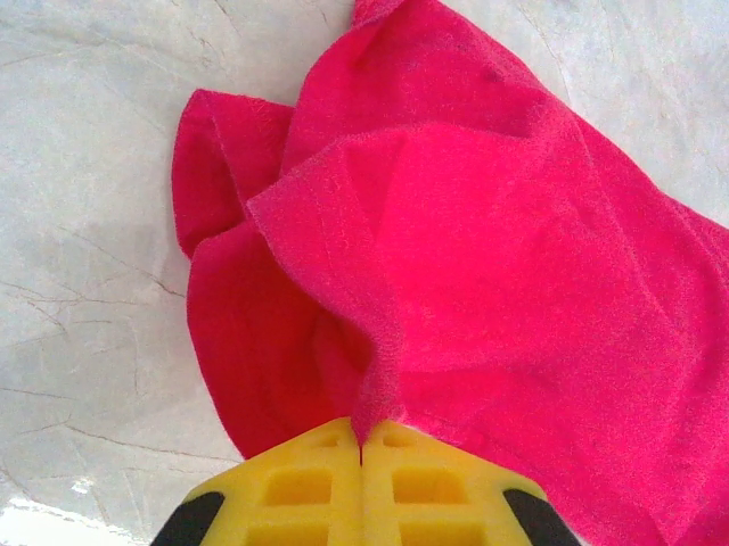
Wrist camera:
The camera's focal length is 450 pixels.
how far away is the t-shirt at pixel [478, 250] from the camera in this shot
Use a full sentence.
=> The distance from the camera to the t-shirt at pixel [478, 250] is 7.9 inches.
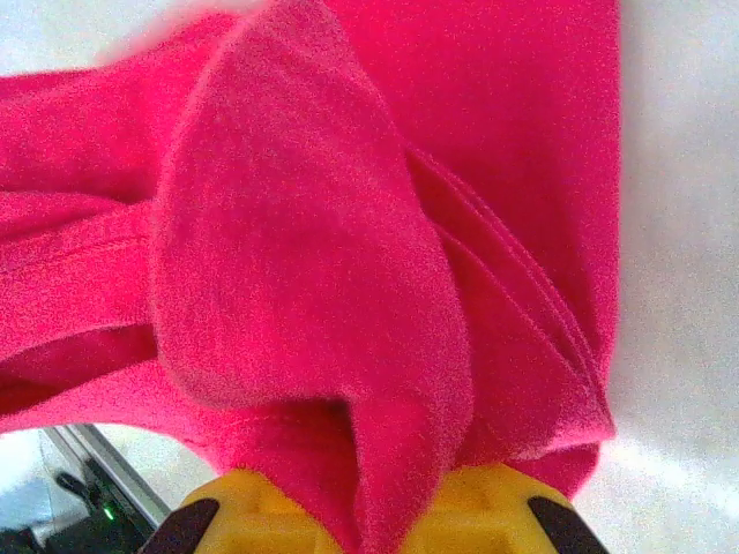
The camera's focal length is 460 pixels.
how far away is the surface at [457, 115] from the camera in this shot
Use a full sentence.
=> The distance from the camera to the surface at [457, 115] is 5.5 inches.
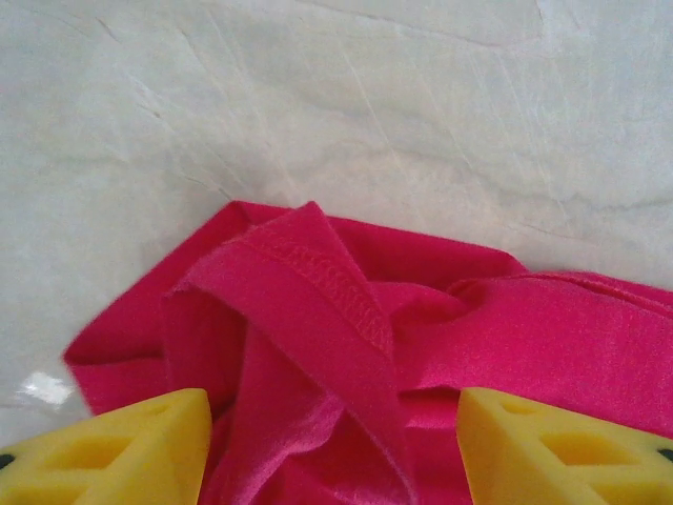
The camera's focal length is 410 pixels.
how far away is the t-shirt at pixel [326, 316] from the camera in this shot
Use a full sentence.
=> The distance from the camera to the t-shirt at pixel [326, 316] is 3.9 inches.
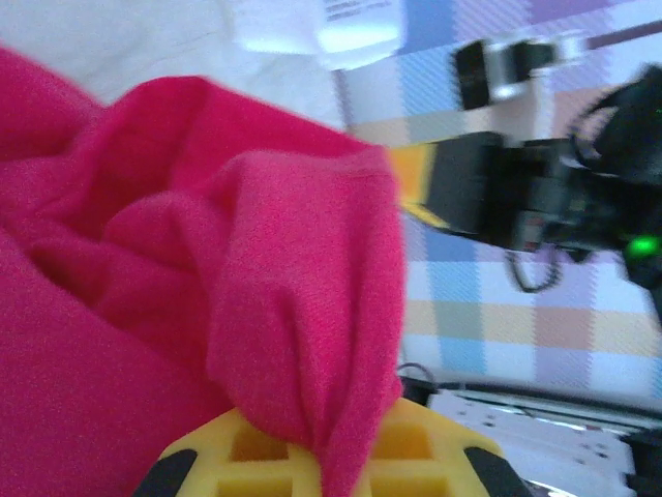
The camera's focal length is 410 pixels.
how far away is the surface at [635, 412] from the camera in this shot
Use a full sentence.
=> The distance from the camera to the surface at [635, 412] is 27.8 inches.
